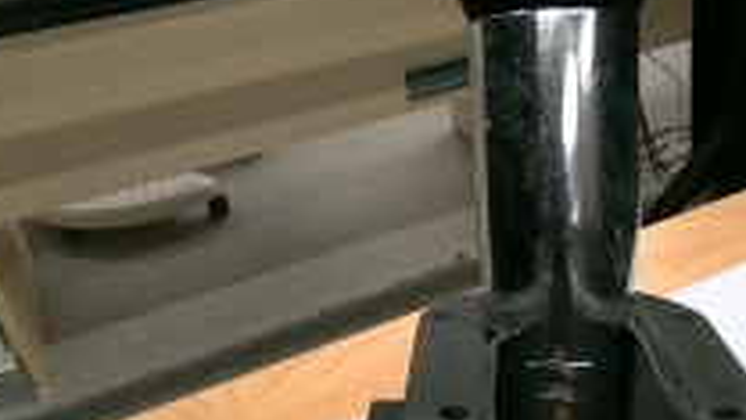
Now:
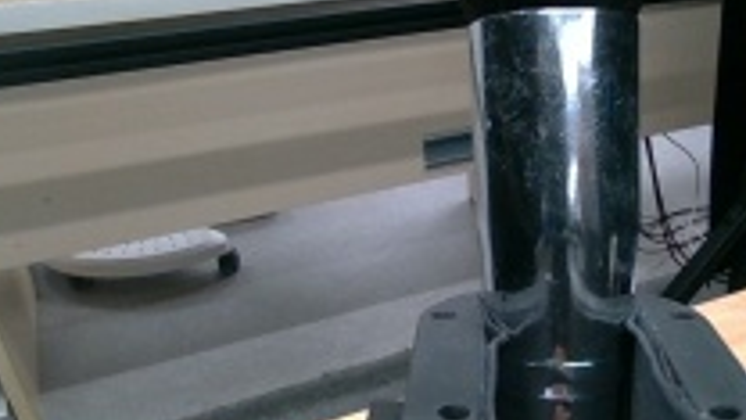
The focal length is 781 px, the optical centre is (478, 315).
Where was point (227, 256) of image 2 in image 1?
[217, 200]
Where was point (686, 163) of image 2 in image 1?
[669, 81]
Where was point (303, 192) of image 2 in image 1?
[287, 130]
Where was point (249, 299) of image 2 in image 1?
[242, 241]
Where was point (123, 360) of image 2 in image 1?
[124, 308]
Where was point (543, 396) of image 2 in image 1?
moved
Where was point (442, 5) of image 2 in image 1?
out of view
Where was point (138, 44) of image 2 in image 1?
out of view
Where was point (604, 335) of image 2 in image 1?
on the gripper
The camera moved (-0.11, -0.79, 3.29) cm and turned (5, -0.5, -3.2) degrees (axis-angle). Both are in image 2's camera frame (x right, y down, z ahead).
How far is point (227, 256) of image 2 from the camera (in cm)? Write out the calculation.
In image 1: (217, 200)
Lens distortion: small
Corrected for the turn = (217, 200) rotated by (-5, 0.5, 3.2) degrees = (232, 255)
Parallax in x = 232 - 227 = 5 px, too small to triangulate
Depth by eye ~ 186.8 cm
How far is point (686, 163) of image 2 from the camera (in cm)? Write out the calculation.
In image 1: (669, 81)
Lens distortion: small
Corrected for the turn = (669, 81) rotated by (-5, 0.5, 3.2) degrees = (683, 164)
Parallax in x = 683 - 686 = -3 px, too small to triangulate
Depth by eye ~ 202.4 cm
